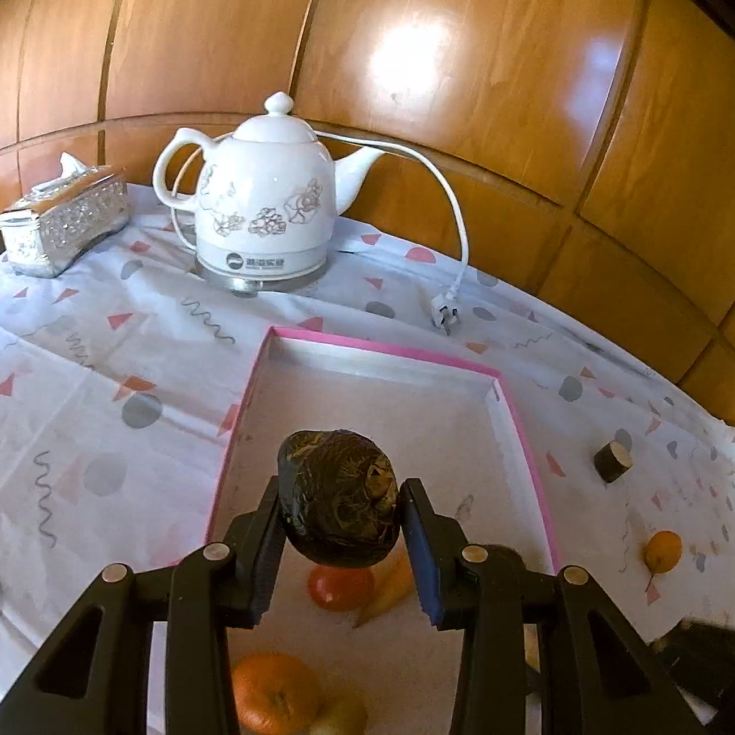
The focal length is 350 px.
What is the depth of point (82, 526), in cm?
14.1
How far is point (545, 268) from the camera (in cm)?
38.8
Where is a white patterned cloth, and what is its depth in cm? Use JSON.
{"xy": [65, 414], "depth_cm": 18.3}
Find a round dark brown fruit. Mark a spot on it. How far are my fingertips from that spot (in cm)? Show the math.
Where the fingertips would meet: at (342, 484), depth ≈ 13.1 cm
Round dark brown fruit: at (335, 480), depth ≈ 9.3 cm
Forward = object depth - fingertip depth = 9.3 - 13.1 = -3.8 cm
Right of the fingertips ≈ -0.2 cm
Down from the fingertips ≈ -1.1 cm
Distance = sqrt(forward^2 + right^2 + down^2) = sqrt((-3.8)^2 + (-0.2)^2 + (-1.1)^2) = 4.0 cm
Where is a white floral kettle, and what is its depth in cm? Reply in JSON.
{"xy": [269, 197], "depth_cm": 25.5}
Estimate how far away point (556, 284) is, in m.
0.397
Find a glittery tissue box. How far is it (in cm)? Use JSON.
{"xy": [99, 207], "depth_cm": 31.2}
